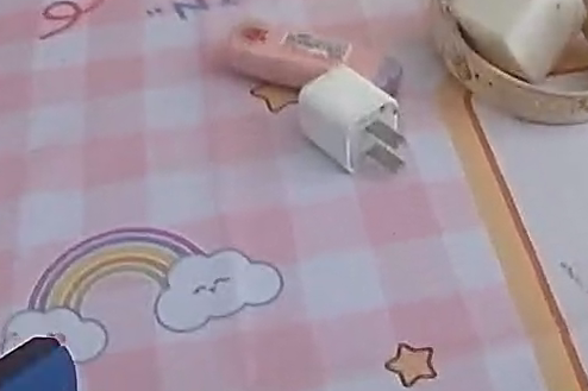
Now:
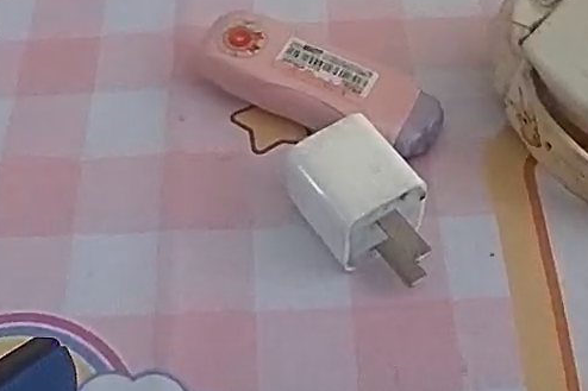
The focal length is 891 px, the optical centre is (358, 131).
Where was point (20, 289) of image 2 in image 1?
[115, 216]
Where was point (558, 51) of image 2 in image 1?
[472, 4]
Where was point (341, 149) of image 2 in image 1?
[334, 84]
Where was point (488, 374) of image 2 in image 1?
[458, 223]
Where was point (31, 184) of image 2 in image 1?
[110, 151]
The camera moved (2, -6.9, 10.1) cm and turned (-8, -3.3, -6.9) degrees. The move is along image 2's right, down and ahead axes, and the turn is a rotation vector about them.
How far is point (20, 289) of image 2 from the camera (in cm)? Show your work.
In image 1: (115, 216)
Lens distortion: too large to triangulate
Depth by eye ≈ 23.3 cm
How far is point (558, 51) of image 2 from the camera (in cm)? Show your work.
In image 1: (472, 4)
Lens distortion: small
Corrected for the turn = (472, 4) rotated by (8, 3.3, 6.9) degrees = (551, -109)
Disparity in y = -109 - 51 = -160 px
Pixels from centre = -109 - 131 = -240 px
Depth = (focal length × move down - pixels from centre × move ahead) / disparity = (891 × (-6.9) - (-240) × 10.1) / (-160) = (-6147.9 - (-2424)) / (-160) = -3723.9 / (-160) = 23.3 cm
